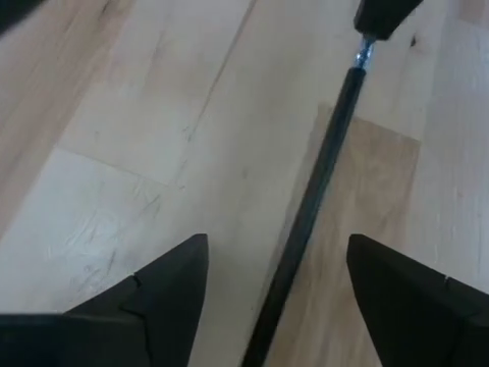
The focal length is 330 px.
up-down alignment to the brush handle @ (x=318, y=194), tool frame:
up by 0.9 cm
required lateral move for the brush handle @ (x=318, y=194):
right
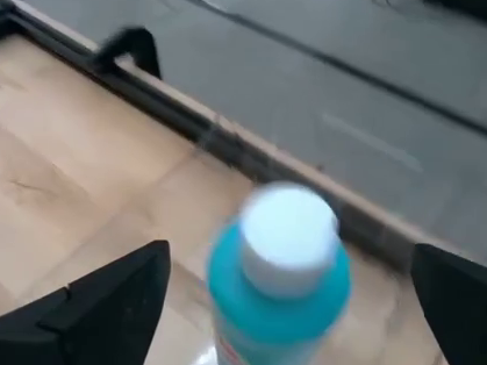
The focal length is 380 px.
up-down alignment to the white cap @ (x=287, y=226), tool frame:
up by 1.0 cm
